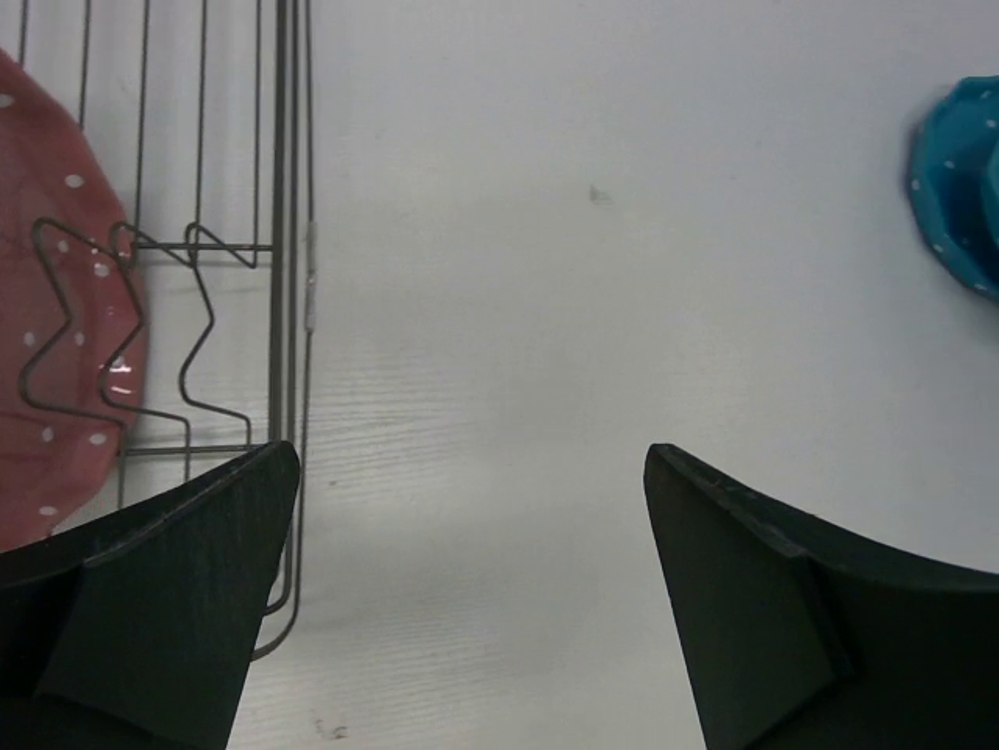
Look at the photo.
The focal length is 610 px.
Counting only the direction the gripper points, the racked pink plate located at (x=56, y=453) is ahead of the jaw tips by 6.8 cm.
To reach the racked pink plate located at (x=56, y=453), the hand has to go left.
